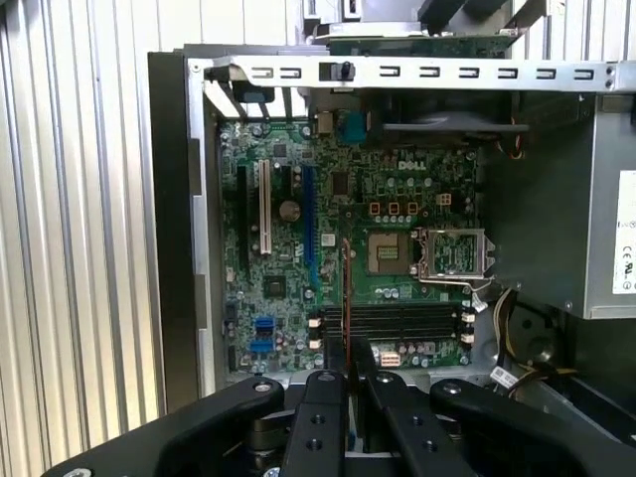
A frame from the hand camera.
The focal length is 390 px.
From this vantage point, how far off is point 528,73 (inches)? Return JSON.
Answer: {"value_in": 8.5}
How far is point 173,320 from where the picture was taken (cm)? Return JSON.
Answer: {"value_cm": 22.1}
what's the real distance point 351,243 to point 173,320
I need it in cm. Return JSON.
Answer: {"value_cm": 20.1}
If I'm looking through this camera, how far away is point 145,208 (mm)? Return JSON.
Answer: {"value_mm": 381}
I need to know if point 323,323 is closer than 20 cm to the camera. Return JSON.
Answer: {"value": false}
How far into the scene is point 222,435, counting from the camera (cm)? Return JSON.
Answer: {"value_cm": 9.6}
